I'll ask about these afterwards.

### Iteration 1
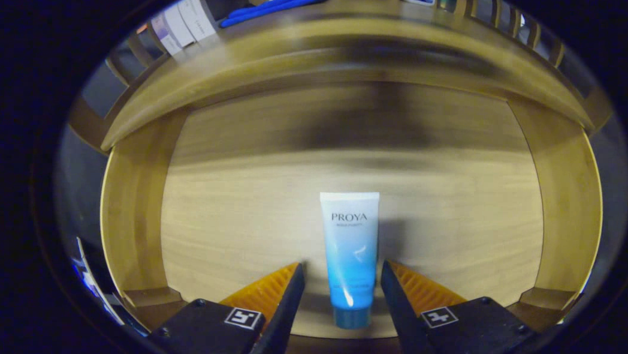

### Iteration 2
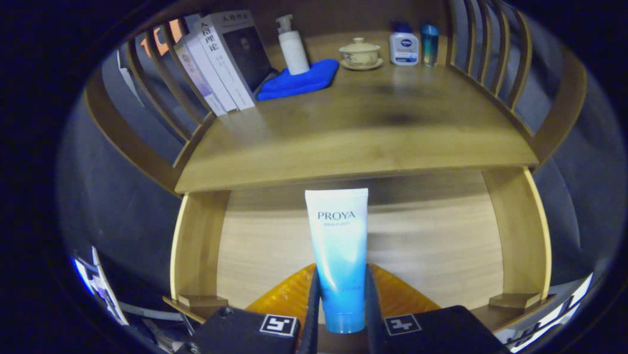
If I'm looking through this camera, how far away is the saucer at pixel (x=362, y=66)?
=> 30.9 centimetres
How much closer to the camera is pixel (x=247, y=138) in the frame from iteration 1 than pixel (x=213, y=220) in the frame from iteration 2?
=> 11.0 centimetres
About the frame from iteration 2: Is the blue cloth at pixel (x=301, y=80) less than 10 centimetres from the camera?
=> no
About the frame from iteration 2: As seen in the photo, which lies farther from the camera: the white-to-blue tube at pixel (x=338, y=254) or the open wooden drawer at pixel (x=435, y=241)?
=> the open wooden drawer
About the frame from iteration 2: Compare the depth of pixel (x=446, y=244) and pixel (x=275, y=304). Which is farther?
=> pixel (x=446, y=244)
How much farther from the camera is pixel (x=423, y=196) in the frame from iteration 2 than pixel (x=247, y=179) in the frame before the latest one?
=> 7.5 centimetres
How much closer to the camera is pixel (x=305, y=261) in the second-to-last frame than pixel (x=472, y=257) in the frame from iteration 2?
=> 3.0 centimetres
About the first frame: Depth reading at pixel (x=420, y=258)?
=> 11.7 centimetres
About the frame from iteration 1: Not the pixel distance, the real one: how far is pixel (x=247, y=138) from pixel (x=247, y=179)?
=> 5.2 centimetres
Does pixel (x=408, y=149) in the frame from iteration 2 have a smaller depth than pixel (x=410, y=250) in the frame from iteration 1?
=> no
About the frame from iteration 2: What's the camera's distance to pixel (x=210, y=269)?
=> 25.9 centimetres
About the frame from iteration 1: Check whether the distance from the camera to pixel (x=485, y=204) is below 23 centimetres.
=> yes
